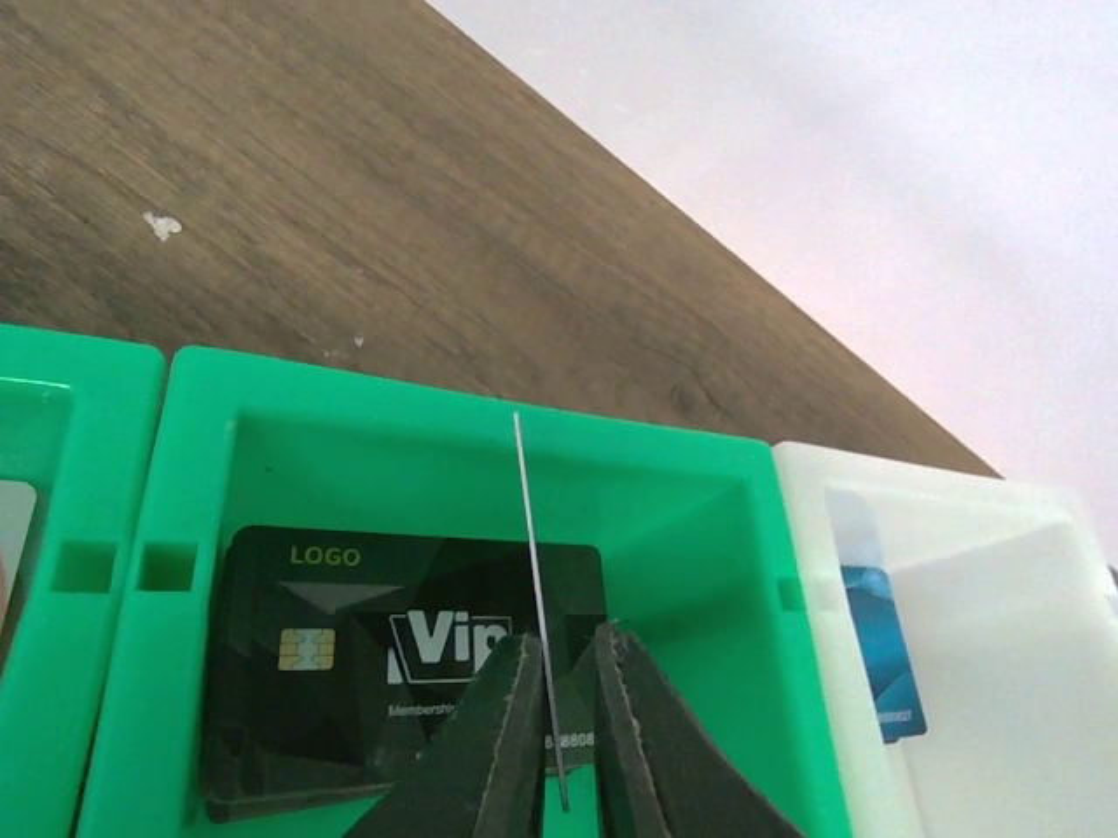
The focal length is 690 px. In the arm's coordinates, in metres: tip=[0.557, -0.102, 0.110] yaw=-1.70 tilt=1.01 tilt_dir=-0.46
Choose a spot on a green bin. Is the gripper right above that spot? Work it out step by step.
Green bin: pixel (193, 454)
Going straight down, the gripper lands at: (422, 719)
Gap right in the picture ≈ -0.054 m
Gap up in the picture ≈ 0.029 m
Picture right, in the arm's axes = (cos(yaw), sin(yaw)) = (cos(-1.70), sin(-1.70)) = (-0.129, -0.992)
Picture up, in the arm's axes = (-sin(yaw), cos(yaw)) = (0.992, -0.129)
Move = gap right · picture right + gap up · picture up = -0.054 · (-0.129, -0.992) + 0.029 · (0.992, -0.129) = (0.036, 0.050) m
Goal = tip + move = (0.557, -0.102) + (0.036, 0.050) = (0.593, -0.052) m
Length of the move = √(0.036² + 0.050²) = 0.062 m
Lined up (within 0.02 m)? 0.062 ≥ 0.02, so no
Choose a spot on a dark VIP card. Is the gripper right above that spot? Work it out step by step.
Dark VIP card: pixel (350, 664)
Going straight down, the gripper lands at: (422, 719)
Gap right in the picture ≈ -0.017 m
Gap up in the picture ≈ 0.010 m
Picture right, in the arm's axes = (cos(yaw), sin(yaw)) = (cos(-1.70), sin(-1.70)) = (-0.129, -0.992)
Picture up, in the arm's axes = (-sin(yaw), cos(yaw)) = (0.992, -0.129)
Move = gap right · picture right + gap up · picture up = -0.017 · (-0.129, -0.992) + 0.010 · (0.992, -0.129) = (0.012, 0.016) m
Goal = tip + move = (0.557, -0.102) + (0.012, 0.016) = (0.569, -0.086) m
Length of the move = √(0.012² + 0.016²) = 0.02000 m
Lined up (within 0.02 m)? 0.02000 ≥ 0.02, so no
